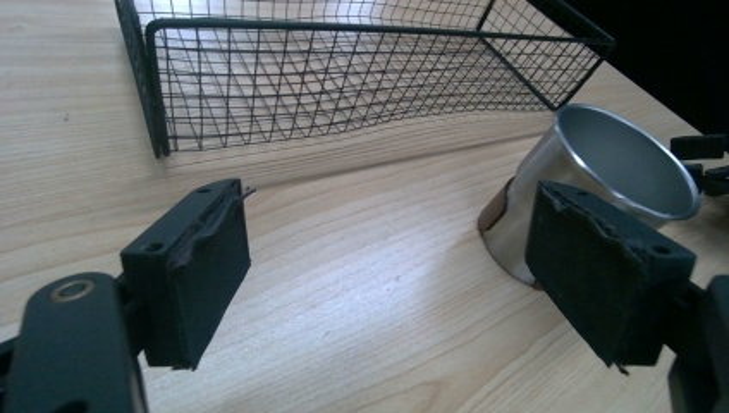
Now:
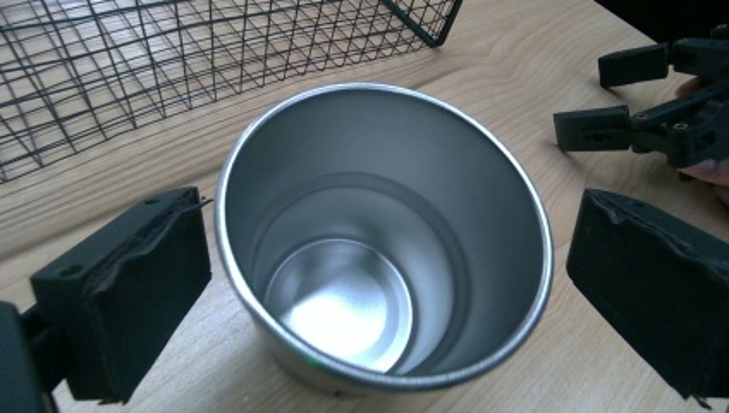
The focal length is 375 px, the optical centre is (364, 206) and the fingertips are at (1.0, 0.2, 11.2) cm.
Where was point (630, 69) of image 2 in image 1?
[695, 149]
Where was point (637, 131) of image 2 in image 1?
[711, 180]
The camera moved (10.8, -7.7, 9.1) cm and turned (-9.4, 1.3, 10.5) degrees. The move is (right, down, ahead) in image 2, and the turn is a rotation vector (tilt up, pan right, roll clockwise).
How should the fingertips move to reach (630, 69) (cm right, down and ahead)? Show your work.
Same point in image 1: (695, 149)
Lens distortion: small
With the camera's turn undone = (695, 149) rotated by (9.4, -1.3, -10.5) degrees = (675, 24)
Shift in x = 675 − 630 = 45 px
Pixels from centre = 675 − 364 = 311 px
Depth = (focal length × move right − pixels from centre × move ahead) ÷ shift = (375 × 10.8 − 311 × 9.1) ÷ 45 = (4050 − 2830.1) ÷ 45 = 1219.9 ÷ 45 = 27.1 cm
Right of the camera ≈ 19.4 cm
Down from the camera ≈ -10.0 cm
Offset = (right, down, depth) − fingertips = (19.4, -10.0, 27.1) − (1.0, 0.2, 11.2) = (18.4, -10.2, 15.9) cm
Between the fingers? no
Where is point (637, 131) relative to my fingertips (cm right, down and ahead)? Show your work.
Same point in image 1: (711, 180)
Lens distortion: small
With the camera's turn undone = (711, 180) rotated by (9.4, -1.3, -10.5) degrees = (692, 54)
Shift in y = 54 − 131 = -77 px
Pixels from centre = 54 − 206 = -152 px
Depth = (focal length × move down − pixels from centre × move ahead) ÷ shift = (375 × (-7.7) − (-152) × 9.1) ÷ (-77) = (-2887.5 − (-1383.2)) ÷ (-77) = -1504.3 ÷ (-77) = 19.5 cm
Right of the camera ≈ 14.3 cm
Down from the camera ≈ -4.0 cm
Offset = (right, down, depth) − fingertips = (14.3, -4.0, 19.5) − (1.0, 0.2, 11.2) = (13.3, -4.2, 8.3) cm
Between the fingers? no
